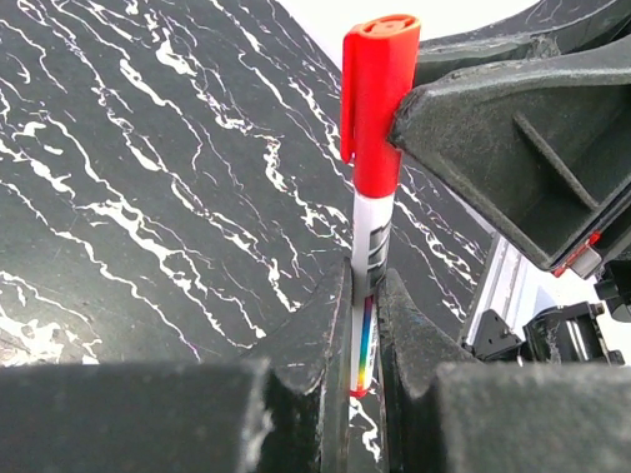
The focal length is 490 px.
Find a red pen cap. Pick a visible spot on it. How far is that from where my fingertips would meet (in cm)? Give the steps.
Where the fingertips would meet: at (365, 279), depth: about 14.9 cm
Red pen cap: at (381, 48), depth: about 9.3 cm
Forward = object depth - fingertip depth = 9.3 - 14.9 = -5.6 cm
Right of the fingertips: about 0.4 cm
Down from the fingertips: about -5.1 cm
Distance = sqrt(forward^2 + right^2 + down^2) = sqrt((-5.6)^2 + 0.4^2 + (-5.1)^2) = 7.6 cm
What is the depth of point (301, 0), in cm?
68.1
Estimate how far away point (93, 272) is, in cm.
32.2
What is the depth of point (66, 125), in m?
0.362
